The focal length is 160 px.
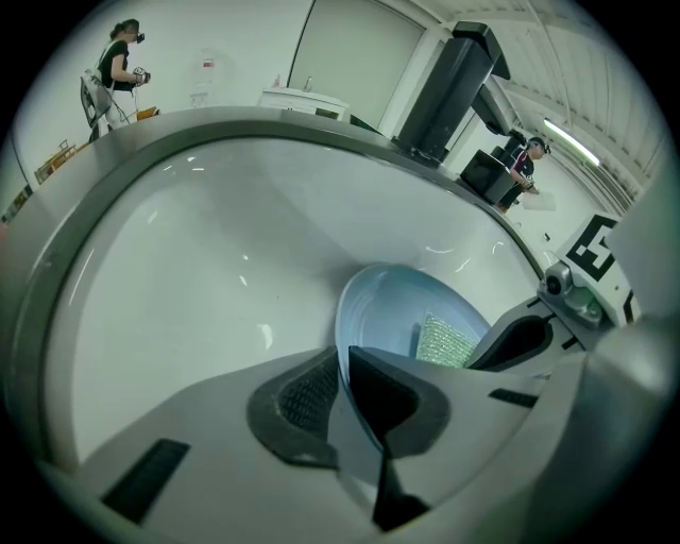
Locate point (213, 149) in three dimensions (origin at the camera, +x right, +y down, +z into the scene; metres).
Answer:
(-0.080, -0.076, 0.070)

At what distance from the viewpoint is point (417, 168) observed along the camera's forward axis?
13.0cm

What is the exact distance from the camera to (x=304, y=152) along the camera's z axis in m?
0.101

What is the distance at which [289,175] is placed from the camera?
10.8 cm

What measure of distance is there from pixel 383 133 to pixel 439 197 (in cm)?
291.7

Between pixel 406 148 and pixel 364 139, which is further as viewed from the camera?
pixel 406 148

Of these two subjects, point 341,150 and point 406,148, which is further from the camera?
point 406,148

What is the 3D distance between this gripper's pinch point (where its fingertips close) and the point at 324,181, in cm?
12.8

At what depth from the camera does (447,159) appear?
8.921ft

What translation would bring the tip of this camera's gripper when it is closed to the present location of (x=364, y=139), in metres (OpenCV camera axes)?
(0.012, -0.162, 0.001)

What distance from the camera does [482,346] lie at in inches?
4.77

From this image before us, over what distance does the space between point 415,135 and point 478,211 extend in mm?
158

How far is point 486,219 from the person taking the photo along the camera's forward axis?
8.07 inches

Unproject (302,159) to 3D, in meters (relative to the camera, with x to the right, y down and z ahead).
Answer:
(-0.028, -0.082, 0.104)

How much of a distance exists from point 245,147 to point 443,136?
0.190 metres

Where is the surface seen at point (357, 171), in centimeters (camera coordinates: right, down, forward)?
(1.4, -8.3, 12.2)

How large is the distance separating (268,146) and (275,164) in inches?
0.55

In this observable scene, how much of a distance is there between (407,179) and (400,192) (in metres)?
0.015

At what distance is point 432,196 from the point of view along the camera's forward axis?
0.518 ft

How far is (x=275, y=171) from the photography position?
102 mm

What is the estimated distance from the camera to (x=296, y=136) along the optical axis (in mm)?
91

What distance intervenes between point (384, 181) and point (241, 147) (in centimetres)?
11.8
